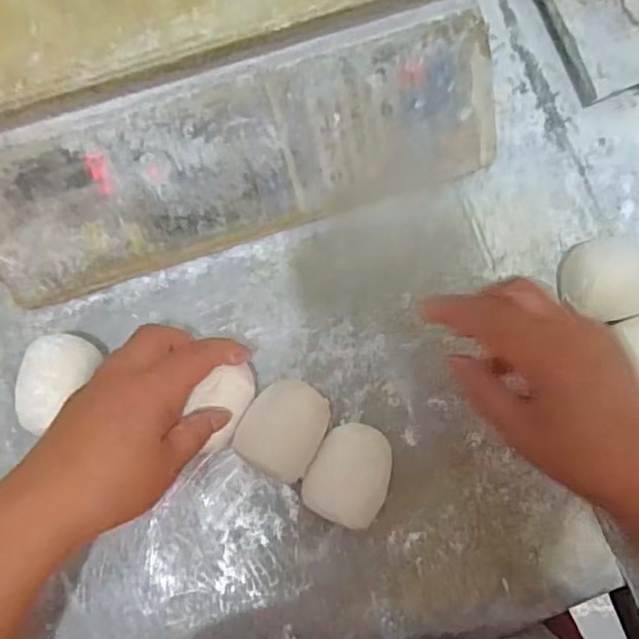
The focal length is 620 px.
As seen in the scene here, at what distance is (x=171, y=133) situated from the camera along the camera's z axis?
38.5cm

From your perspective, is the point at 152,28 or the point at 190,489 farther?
the point at 190,489

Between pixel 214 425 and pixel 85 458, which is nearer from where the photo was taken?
pixel 85 458

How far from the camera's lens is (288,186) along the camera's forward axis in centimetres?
41.5

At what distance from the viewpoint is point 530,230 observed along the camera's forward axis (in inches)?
17.33

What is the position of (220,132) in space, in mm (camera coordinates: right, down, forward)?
(-58, -108, 390)

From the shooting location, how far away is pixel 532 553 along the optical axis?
1.273 feet

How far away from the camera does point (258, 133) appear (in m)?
0.393

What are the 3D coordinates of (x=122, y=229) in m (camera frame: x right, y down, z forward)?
(-0.123, -0.054, 0.406)

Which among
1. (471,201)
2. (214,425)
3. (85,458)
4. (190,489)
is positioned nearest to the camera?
(85,458)

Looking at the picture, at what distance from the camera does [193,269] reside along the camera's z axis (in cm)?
43.5

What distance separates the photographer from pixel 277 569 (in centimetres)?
39.0

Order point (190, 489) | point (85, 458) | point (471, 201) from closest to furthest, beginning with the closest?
point (85, 458)
point (190, 489)
point (471, 201)

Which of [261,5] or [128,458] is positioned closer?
[128,458]

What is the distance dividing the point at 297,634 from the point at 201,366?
18.8 cm

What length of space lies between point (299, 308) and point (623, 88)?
0.270 meters

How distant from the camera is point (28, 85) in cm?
35.5

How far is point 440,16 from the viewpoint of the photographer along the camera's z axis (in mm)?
384

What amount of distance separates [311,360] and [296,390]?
0.142 feet

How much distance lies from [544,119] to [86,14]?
29.8cm

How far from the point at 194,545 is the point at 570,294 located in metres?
0.296

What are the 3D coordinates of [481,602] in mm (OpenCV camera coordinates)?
(106, 186, 383)

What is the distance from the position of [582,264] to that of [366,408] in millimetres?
167
